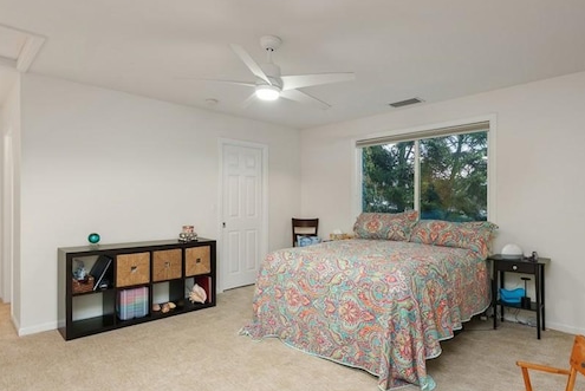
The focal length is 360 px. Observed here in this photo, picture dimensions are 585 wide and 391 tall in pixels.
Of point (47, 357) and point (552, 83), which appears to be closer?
point (47, 357)

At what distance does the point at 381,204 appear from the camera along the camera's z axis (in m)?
5.13

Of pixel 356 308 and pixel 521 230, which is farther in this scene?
pixel 521 230

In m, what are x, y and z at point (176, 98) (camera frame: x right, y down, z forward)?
(-1.38, -1.16, 4.35)

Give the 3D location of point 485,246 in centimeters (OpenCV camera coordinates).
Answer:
(193, 51, 353)

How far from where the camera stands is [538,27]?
2.54m

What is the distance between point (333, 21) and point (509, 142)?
2545 mm

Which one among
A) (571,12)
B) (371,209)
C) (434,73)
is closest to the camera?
(571,12)

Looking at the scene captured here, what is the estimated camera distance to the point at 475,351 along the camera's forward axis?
297 centimetres

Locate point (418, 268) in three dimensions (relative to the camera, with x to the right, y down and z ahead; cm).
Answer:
(95, 55, 266)

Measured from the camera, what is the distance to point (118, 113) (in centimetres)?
408

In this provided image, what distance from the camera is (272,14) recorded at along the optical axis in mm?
2384

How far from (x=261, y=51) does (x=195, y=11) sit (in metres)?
0.70

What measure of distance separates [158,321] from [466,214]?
3.69 m

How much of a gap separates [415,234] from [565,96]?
1.99 meters

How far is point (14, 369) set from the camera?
269 cm

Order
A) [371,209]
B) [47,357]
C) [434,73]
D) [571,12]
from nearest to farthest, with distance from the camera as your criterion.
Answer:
[571,12] → [47,357] → [434,73] → [371,209]

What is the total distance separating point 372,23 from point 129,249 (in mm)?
3047

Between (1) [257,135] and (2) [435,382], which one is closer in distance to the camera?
(2) [435,382]

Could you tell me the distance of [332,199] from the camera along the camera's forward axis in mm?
5624

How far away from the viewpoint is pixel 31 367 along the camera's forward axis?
8.91 feet

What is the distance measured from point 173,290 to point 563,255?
4.22 meters

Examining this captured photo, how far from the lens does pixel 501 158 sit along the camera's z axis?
388 centimetres
